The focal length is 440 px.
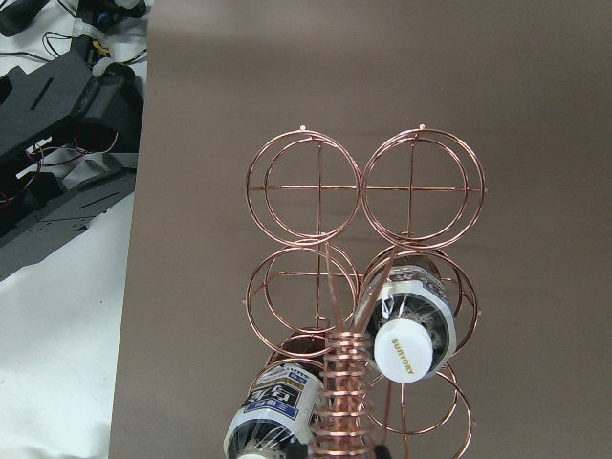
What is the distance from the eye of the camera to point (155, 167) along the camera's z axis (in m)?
0.545

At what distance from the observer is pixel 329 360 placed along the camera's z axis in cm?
24.8

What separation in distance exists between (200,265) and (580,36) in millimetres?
502

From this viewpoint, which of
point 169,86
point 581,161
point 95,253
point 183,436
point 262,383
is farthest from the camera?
point 95,253

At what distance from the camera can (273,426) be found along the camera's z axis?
280 mm

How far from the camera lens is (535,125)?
19.35 inches

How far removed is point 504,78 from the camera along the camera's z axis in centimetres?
49.2

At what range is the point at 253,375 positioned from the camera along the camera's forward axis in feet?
1.819

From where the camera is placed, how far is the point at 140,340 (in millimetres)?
566

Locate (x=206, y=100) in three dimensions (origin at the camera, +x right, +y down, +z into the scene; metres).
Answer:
(-0.120, -0.157, 0.532)

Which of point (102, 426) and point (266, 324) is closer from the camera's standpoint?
point (266, 324)

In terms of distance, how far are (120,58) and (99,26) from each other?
0.048 meters

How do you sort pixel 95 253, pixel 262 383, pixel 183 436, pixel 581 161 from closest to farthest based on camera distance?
pixel 262 383 < pixel 581 161 < pixel 183 436 < pixel 95 253

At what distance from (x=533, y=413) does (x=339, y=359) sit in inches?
15.80

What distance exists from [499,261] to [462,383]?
0.497 ft

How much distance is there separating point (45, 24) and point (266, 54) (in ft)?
1.238

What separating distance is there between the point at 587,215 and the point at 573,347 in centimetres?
15.1

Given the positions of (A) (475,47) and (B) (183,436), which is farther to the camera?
(B) (183,436)

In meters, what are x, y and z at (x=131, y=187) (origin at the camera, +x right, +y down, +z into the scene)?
(-0.237, -0.060, 0.602)

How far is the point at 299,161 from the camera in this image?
1.725ft

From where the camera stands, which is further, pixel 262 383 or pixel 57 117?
pixel 57 117

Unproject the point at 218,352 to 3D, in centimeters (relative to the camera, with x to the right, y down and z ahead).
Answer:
(-11.0, 15.0, 55.6)

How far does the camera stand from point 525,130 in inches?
19.43
